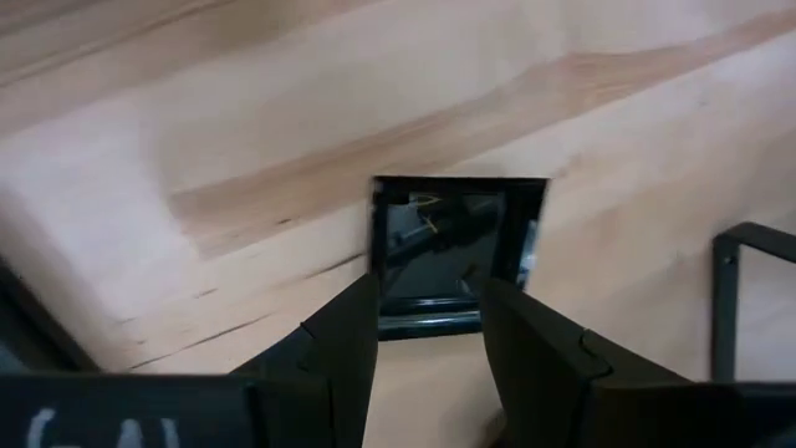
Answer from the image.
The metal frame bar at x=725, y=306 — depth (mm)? 213 millimeters.
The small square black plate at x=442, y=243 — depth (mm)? 155 millimeters.
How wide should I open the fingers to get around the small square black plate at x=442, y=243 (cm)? 6.6 centimeters.
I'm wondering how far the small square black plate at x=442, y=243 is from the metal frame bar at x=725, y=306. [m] 0.173 meters.
